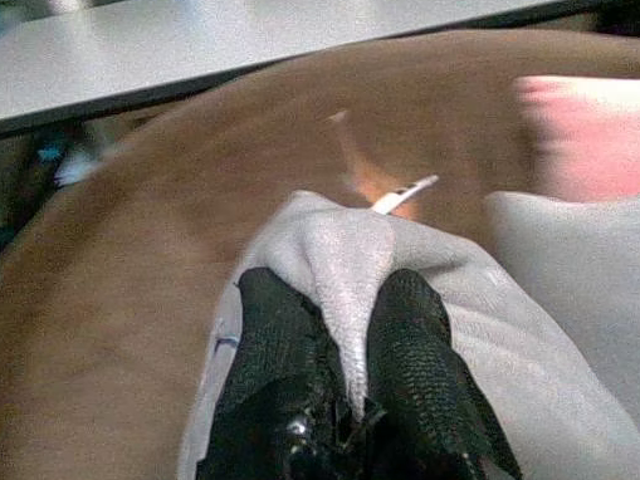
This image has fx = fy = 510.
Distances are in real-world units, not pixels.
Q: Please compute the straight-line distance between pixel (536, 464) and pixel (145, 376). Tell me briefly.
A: Estimated: 13.2in.
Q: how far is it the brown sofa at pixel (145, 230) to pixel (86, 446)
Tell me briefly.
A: Somewhere around 6.5in.
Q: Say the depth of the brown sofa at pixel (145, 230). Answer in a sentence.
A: The brown sofa at pixel (145, 230) sits about 16.0in away.
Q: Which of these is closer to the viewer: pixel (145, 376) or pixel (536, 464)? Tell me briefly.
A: Going with pixel (536, 464).
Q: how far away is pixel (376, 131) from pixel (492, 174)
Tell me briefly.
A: Roughly 4.6in.
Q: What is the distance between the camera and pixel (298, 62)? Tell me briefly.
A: Roughly 20.5in.
